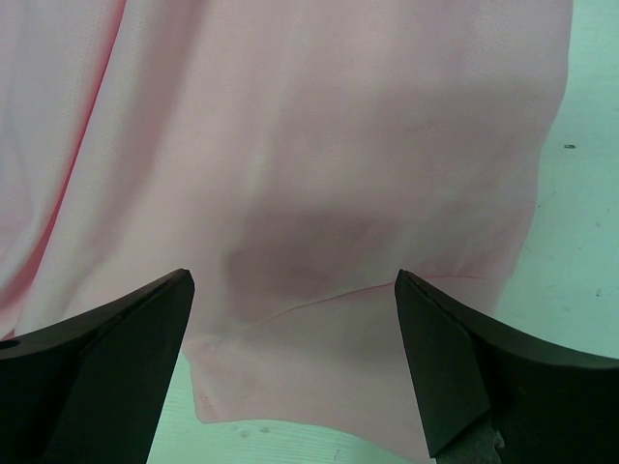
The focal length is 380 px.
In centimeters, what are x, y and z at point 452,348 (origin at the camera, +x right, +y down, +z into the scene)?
(3.6, 2.8, 9.5)

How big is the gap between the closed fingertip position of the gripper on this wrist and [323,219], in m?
0.04

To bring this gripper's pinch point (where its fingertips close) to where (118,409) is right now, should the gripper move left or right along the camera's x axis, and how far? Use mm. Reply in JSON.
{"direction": "left", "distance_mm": 41}

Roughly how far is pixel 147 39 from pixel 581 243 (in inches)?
8.17

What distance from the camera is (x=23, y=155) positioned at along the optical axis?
19.2cm

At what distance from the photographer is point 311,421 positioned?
23.9 centimetres

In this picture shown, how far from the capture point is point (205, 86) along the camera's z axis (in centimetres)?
16.5

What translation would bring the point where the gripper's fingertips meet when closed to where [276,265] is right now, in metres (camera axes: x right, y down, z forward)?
(-0.011, -0.002, 0.048)

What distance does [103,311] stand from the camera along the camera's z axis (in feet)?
0.32

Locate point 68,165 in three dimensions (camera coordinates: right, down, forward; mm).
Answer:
(-123, -37, 190)

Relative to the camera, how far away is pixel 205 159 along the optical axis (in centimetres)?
17.9

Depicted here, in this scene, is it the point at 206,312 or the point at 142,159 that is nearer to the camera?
the point at 142,159

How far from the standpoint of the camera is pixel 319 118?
0.17 m

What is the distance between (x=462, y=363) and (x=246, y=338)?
154 millimetres

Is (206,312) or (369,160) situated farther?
(206,312)

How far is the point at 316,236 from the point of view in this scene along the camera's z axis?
188 mm

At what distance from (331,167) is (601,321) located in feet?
0.50

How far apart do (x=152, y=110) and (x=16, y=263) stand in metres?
0.14

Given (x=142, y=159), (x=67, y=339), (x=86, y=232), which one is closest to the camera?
(x=67, y=339)

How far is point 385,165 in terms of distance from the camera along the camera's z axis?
0.17 m

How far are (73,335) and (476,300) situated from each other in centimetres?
17.3

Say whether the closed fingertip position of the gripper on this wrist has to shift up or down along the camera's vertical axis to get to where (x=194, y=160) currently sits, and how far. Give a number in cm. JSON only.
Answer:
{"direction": "up", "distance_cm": 5.3}

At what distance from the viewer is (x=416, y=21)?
0.478 ft

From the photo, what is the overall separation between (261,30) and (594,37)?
4.99 inches

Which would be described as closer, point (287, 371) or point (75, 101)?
point (75, 101)

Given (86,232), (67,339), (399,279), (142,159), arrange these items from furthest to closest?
(86,232) > (142,159) > (399,279) > (67,339)

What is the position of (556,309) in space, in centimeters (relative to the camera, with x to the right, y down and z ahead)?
(12.2, 3.6, 18.5)
